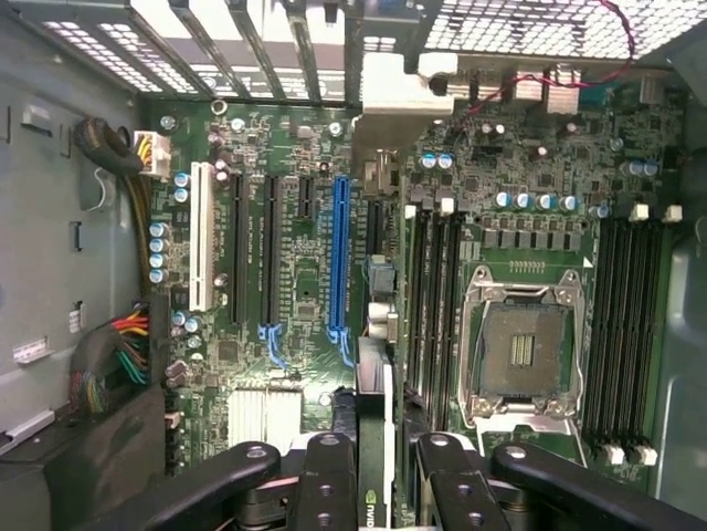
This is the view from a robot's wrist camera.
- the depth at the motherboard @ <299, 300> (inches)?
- Roughly 10.5 inches from the viewpoint.
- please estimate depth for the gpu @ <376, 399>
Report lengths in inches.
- Depth: 5.3 inches.
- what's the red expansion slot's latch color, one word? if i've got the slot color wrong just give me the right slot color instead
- Blue
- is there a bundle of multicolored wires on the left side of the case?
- Yes, there's a bundle of colored wires at the left.
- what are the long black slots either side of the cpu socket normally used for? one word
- Memory
